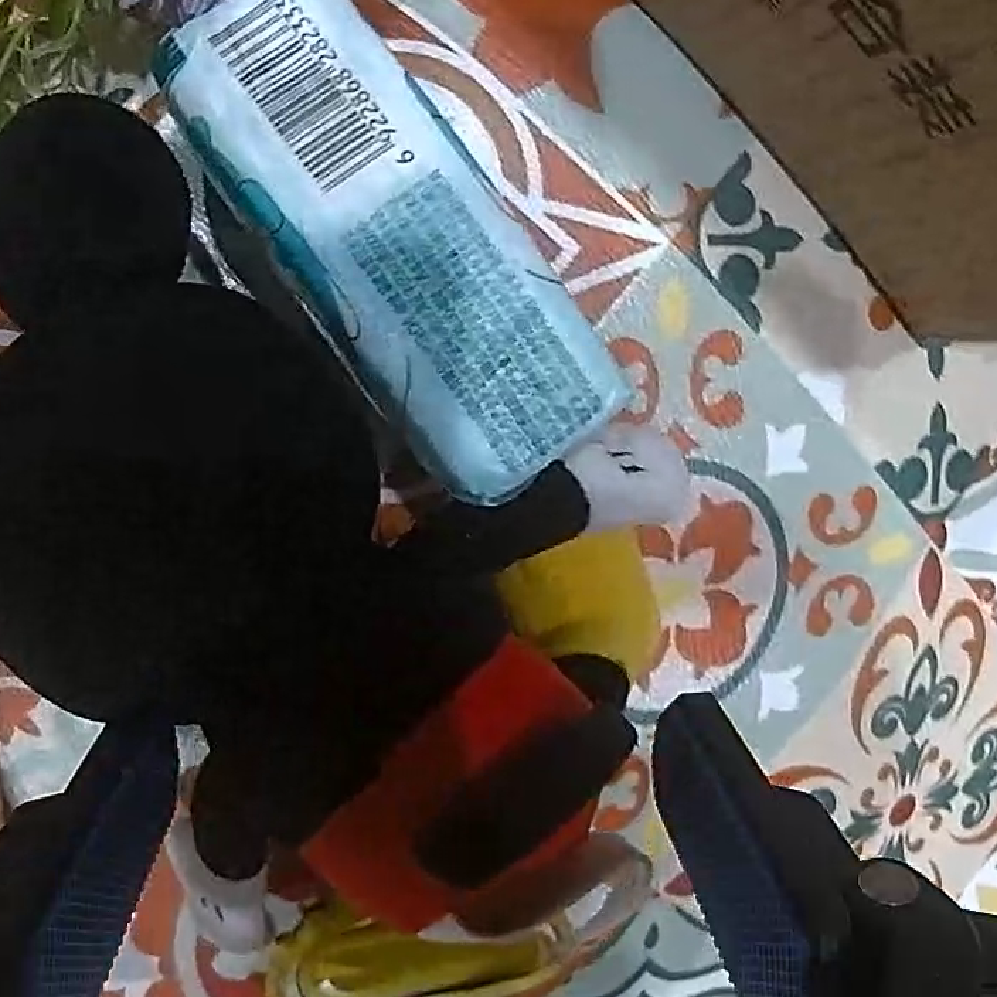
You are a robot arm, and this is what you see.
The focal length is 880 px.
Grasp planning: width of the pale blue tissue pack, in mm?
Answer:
27 mm
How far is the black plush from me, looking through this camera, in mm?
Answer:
101 mm
